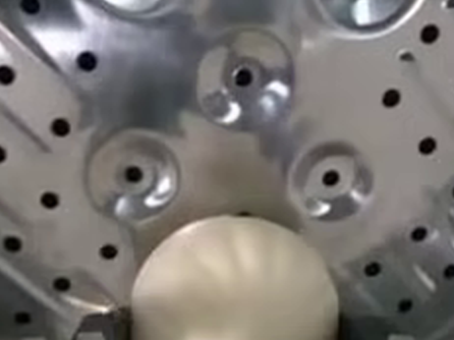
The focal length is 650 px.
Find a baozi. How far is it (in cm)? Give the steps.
Location: (234, 299)
Edges: (132, 299), (339, 299)
Span in pixels = 339 - 132 = 207 px
True span ~ 7.5 cm
Distance = focal length * true span / span in pixels = 650 * 7.5 / 207 = 23.6 cm
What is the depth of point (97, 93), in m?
0.217
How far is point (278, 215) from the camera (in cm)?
24.3
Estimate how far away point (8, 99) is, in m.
0.215
